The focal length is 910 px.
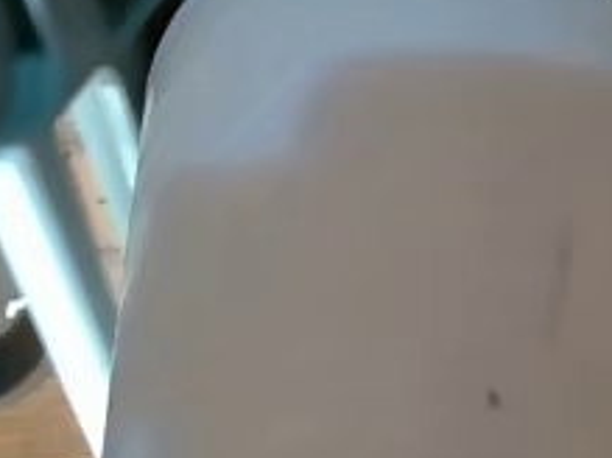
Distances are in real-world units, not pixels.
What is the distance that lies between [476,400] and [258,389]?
17 mm

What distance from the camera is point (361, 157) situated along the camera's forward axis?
0.082m

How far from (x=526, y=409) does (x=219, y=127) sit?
0.042 meters

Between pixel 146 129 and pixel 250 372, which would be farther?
pixel 146 129

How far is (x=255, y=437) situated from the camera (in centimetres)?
7.2

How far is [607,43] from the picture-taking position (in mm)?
98

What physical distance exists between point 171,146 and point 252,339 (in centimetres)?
2.8

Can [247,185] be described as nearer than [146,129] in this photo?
Yes

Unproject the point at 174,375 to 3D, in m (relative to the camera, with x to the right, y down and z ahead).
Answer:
(-0.011, 0.013, 0.080)

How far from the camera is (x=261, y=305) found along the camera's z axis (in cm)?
7.8

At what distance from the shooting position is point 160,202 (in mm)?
94

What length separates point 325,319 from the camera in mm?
75

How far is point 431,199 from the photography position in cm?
7.9

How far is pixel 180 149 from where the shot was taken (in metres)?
0.095

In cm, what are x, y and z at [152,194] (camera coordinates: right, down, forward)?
(-1.6, -0.4, 9.6)

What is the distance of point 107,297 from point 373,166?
0.082m

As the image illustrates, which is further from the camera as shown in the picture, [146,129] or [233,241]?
[146,129]

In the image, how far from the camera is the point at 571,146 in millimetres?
85

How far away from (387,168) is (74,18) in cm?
8.5

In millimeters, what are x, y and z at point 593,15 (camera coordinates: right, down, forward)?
(33, -24, 100)
